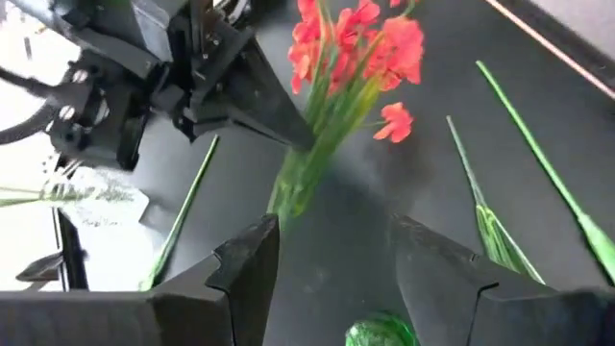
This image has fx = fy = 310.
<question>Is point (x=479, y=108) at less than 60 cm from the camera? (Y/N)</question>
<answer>Y</answer>
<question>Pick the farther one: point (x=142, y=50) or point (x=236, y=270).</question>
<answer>Point (x=142, y=50)</answer>
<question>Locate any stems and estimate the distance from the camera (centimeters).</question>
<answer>(x=312, y=159), 22.0 cm</answer>
